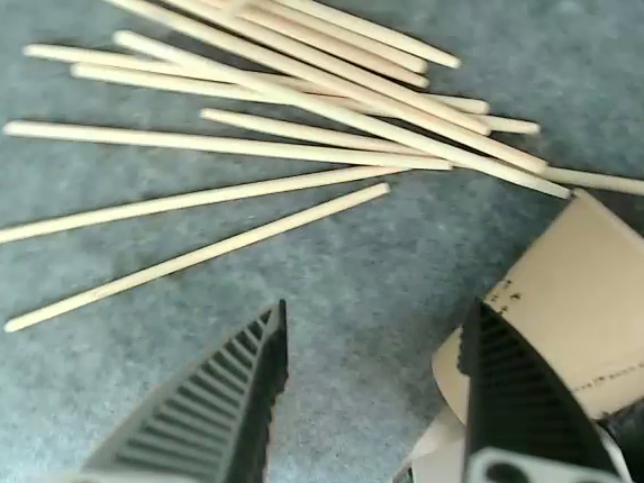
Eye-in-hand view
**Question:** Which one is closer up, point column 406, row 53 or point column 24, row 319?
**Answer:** Point column 406, row 53.

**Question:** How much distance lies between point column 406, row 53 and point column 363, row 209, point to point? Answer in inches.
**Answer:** 2.6 inches.

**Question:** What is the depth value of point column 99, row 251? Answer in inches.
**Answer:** 9.4 inches.

